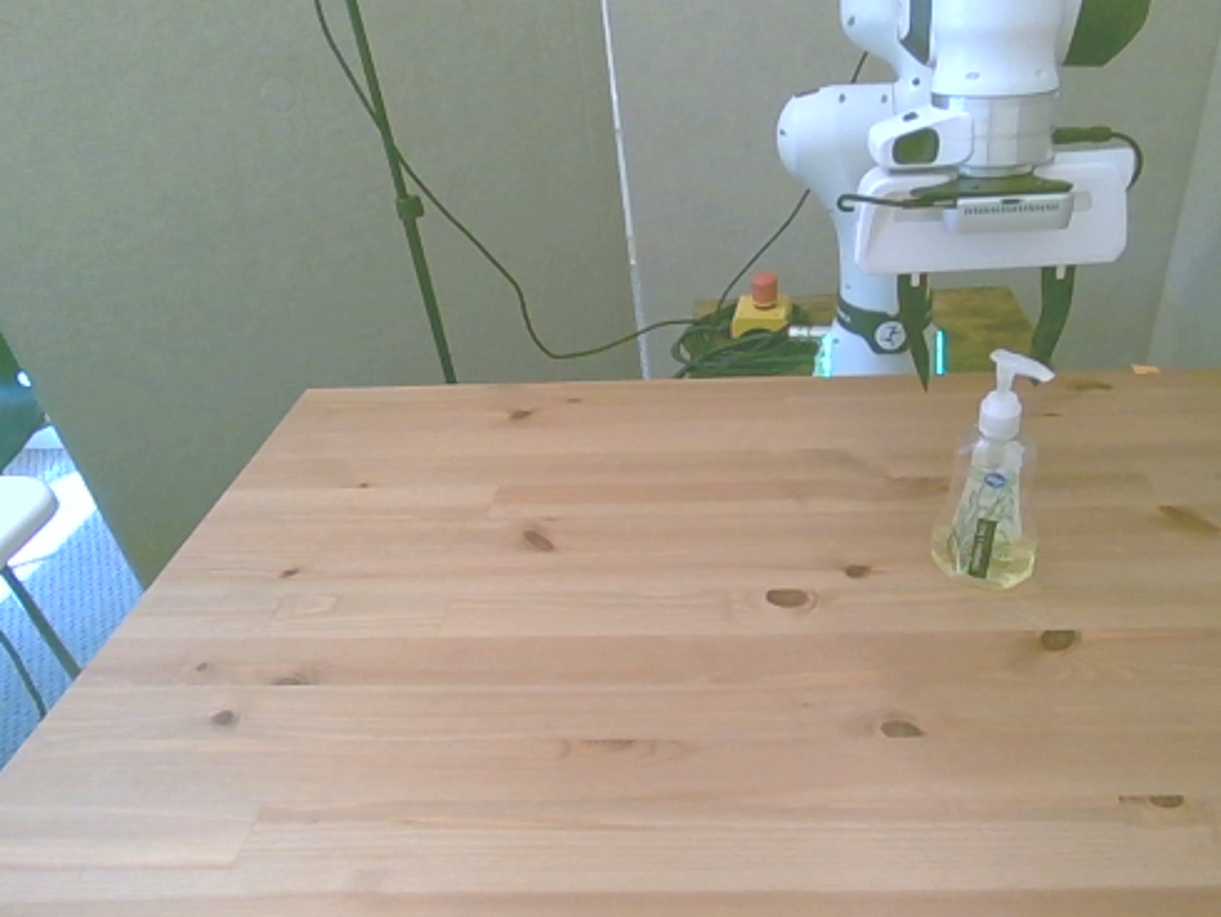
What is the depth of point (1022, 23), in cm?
62.5
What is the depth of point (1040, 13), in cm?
62.5
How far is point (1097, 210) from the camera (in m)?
0.703
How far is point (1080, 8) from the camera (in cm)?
69.8
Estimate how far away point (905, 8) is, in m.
0.699
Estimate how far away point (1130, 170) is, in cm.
70.4
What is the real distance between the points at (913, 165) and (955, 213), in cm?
5.4
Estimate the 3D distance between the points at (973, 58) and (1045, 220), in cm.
12.9
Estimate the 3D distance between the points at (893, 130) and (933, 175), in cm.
4.4
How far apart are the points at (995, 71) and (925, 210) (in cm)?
10.5
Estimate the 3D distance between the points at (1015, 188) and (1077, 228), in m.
0.060
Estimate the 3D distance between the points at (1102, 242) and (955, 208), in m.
0.110
